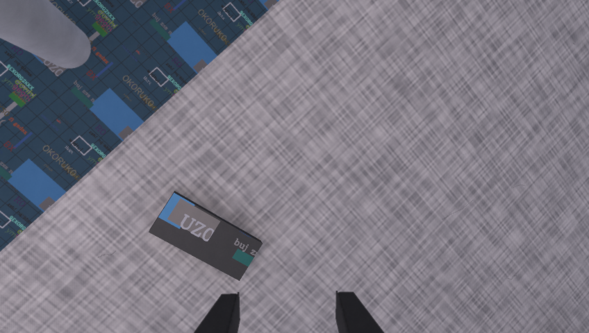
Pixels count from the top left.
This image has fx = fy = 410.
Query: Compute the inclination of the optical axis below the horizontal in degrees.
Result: around 75 degrees
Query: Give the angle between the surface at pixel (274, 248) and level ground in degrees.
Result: around 0 degrees
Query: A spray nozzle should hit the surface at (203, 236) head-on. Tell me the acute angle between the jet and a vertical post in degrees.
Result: around 0 degrees
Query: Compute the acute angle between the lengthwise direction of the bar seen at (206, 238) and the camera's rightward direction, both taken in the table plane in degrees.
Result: around 33 degrees
